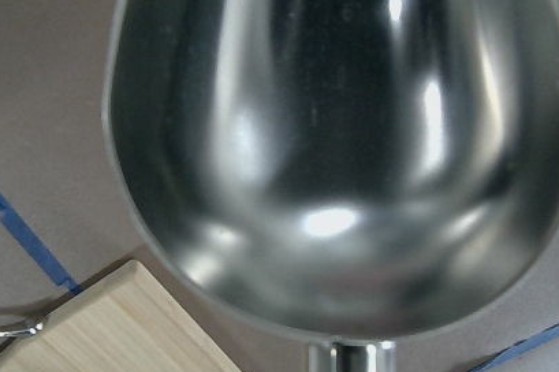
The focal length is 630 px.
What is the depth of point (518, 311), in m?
0.409
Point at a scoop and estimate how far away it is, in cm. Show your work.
Location: (346, 118)
Opposite edges: (148, 237), (550, 237)
Apparent span = 550 - 148 = 402 px
Actual span ~ 9.1 cm
Distance = focal length * actual span / apparent span = 630 * 9.1 / 402 = 14.3 cm
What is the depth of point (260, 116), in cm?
13.6
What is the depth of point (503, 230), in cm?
14.0
